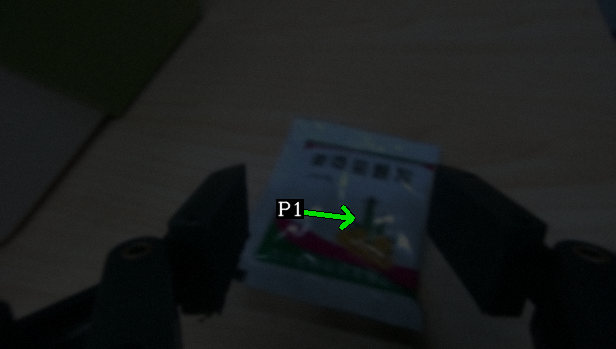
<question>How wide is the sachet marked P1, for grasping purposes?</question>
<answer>It measures about 68 mm.</answer>
